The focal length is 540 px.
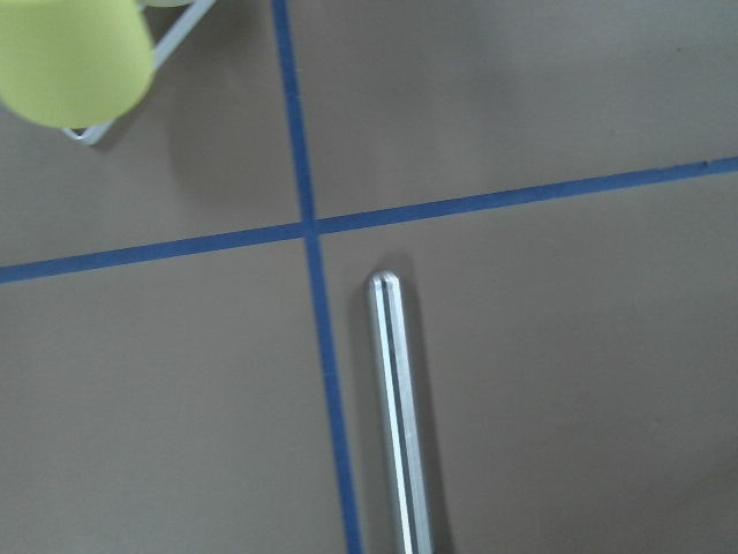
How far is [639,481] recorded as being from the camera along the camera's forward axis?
349 mm

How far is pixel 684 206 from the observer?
1.155ft

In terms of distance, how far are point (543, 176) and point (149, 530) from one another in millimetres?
337

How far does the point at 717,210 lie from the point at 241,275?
0.314 meters

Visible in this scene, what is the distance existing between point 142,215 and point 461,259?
204mm

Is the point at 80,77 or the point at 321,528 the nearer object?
the point at 80,77

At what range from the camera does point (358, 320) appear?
13.47 inches

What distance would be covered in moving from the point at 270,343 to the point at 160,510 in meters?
0.125

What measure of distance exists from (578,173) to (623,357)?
123mm

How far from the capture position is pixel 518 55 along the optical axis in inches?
13.70

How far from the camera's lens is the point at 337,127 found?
1.124ft

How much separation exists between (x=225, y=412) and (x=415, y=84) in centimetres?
24.1

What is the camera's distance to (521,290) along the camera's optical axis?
34.7 centimetres

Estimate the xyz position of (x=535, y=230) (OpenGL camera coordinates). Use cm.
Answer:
(10.8, 3.2, -34.8)

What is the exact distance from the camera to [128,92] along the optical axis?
0.258m

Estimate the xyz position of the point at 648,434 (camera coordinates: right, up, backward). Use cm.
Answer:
(18.2, -10.1, -35.0)

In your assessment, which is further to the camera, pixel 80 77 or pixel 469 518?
pixel 469 518

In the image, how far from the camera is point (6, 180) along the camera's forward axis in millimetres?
333

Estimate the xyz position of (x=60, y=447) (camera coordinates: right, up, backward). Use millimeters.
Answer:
(-193, -104, -333)

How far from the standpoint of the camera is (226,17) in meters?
0.340
